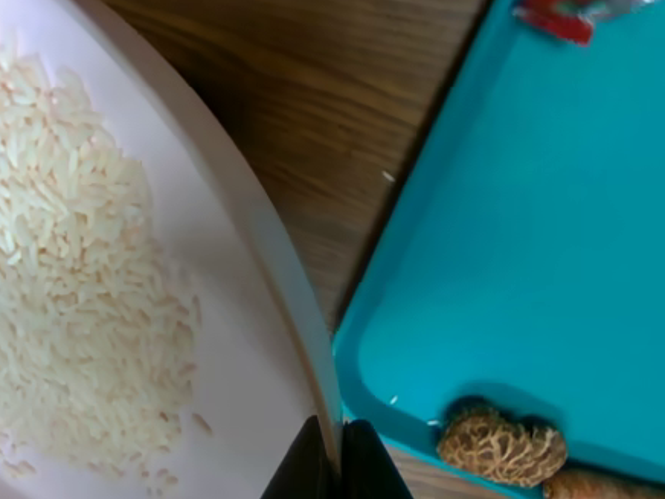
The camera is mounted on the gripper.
Longest visible extent of the brown chunk located at 502,444 in centimetres? Just the number.
Answer:
6.4
From this photo, how wide is the brown chunk located at 502,444 in centimetres? Just the number.
Answer:
3.5
